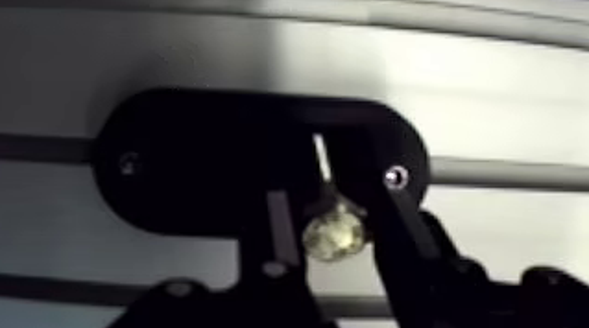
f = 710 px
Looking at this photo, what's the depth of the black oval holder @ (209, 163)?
0.212 m
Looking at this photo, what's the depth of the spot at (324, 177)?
0.204 m
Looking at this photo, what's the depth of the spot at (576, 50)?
0.226 m
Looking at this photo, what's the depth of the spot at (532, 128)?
0.232 m
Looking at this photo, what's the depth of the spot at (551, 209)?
0.240 m
